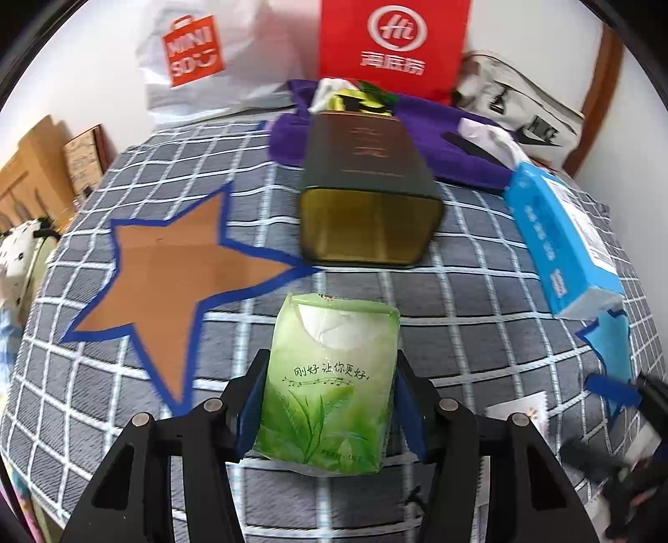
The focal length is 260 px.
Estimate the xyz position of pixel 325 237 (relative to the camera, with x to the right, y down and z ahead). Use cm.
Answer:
(-0.3, -3.1, 14.7)

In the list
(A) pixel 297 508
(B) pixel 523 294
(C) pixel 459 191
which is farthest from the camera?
(C) pixel 459 191

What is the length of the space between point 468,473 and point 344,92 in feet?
1.15

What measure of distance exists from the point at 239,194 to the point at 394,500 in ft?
0.79

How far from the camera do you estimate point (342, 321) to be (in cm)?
10.6

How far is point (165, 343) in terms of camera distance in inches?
5.03

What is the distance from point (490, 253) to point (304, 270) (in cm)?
15.5

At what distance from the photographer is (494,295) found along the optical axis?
0.16m

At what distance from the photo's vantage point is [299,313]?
0.11 metres

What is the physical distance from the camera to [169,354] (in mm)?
125

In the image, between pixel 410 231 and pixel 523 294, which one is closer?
pixel 410 231

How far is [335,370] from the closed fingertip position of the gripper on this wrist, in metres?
0.03

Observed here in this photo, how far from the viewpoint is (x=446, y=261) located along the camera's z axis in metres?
0.18

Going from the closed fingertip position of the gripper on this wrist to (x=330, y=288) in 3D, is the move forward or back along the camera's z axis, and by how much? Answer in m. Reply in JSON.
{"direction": "forward", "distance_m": 0.027}

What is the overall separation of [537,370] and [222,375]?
0.677ft

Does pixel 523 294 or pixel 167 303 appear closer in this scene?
pixel 167 303

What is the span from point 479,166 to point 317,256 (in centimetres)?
19.8

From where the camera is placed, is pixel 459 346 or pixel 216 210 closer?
pixel 459 346

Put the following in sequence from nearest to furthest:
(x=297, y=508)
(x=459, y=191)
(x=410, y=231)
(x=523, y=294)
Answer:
(x=297, y=508)
(x=410, y=231)
(x=523, y=294)
(x=459, y=191)

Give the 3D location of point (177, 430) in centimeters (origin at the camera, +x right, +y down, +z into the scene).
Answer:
(-5.1, 4.7, 6.5)

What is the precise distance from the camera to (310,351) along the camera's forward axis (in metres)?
0.10

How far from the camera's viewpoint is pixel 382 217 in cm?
13.2

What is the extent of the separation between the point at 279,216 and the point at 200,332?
3.97 inches

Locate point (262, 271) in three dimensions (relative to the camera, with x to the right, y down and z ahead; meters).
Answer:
(-0.043, -0.012, 0.160)

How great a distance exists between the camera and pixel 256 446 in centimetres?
8.8

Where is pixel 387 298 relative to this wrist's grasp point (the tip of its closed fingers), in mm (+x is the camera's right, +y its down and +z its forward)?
(36, -30, 25)

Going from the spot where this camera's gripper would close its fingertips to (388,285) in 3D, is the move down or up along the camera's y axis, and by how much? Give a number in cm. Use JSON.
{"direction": "up", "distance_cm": 3.8}
